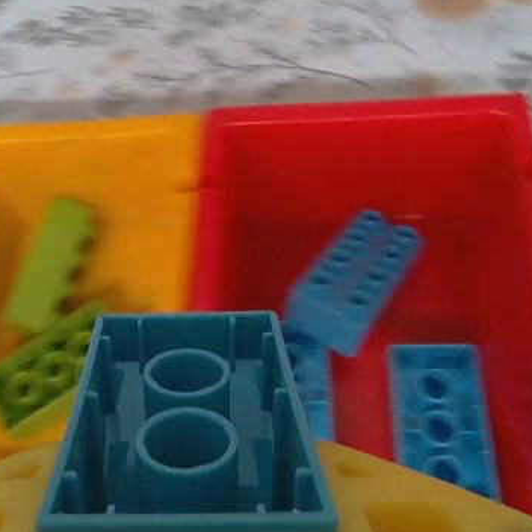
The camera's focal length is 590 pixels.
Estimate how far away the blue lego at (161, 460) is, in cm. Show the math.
Real span ≈ 3.0 cm
Edge pixels: (58, 460), (318, 460)
Span in the image = 318 - 58 = 260 px
Distance from the camera = focal length * real span / span in the image = 590 * 3.0 / 260 = 6.8 cm
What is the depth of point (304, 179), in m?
0.256
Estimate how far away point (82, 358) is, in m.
0.261
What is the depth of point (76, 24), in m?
0.387
